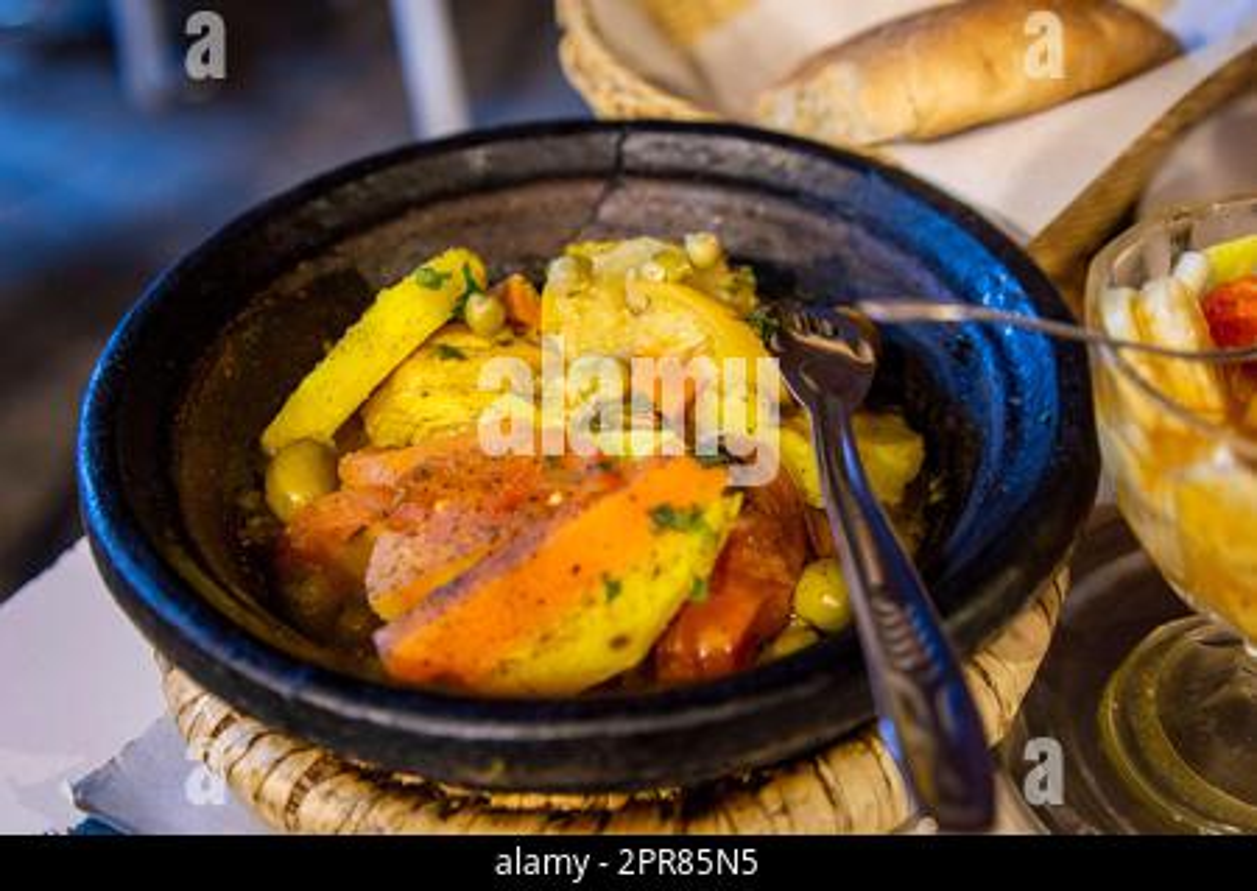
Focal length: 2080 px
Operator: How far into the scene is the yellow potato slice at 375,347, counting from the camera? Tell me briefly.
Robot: Estimated at 559 mm.
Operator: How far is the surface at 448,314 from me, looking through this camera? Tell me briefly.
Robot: Around 566 mm.
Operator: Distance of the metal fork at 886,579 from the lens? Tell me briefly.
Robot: Close to 451 mm.
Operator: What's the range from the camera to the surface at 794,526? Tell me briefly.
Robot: Estimated at 522 mm.
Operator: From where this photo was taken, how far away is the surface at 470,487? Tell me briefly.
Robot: 513 mm or so.
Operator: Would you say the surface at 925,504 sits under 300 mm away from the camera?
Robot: no
